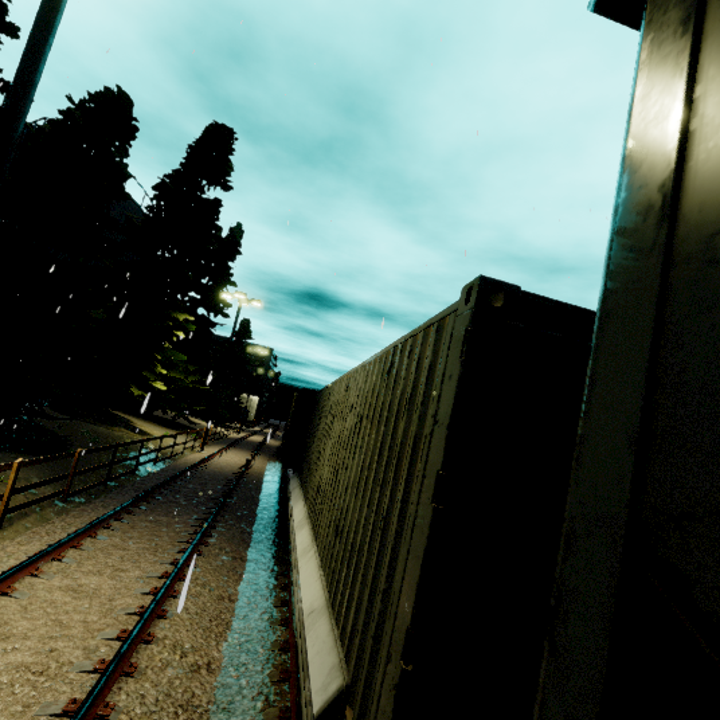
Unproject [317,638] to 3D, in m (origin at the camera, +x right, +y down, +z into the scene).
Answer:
(-0.34, 2.23, 3.34)

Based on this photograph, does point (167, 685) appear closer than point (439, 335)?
No

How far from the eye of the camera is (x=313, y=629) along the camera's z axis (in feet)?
11.6

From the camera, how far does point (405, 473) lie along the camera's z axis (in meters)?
2.64

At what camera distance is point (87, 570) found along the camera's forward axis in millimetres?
7063

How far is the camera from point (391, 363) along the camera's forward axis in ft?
12.5

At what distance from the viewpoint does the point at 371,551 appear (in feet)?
9.88

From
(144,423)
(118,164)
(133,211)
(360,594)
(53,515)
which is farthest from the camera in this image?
(144,423)

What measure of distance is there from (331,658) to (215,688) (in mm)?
3110

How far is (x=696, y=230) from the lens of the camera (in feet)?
2.23

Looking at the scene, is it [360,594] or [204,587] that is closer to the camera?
[360,594]

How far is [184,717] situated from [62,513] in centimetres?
766

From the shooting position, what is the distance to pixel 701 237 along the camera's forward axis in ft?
2.19

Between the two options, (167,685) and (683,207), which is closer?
(683,207)

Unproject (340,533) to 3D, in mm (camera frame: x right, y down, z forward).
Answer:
(-192, 1704, 4121)

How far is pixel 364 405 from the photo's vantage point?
15.0ft

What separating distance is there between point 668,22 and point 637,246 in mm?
466

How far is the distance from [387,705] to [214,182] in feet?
89.7

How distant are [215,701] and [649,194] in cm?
618

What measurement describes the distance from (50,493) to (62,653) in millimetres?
6270

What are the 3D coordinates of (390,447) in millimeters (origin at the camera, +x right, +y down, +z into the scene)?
(222, 657, 3152)

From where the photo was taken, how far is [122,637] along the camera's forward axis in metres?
5.31

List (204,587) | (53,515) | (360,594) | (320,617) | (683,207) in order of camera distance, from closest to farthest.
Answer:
(683,207) → (360,594) → (320,617) → (204,587) → (53,515)
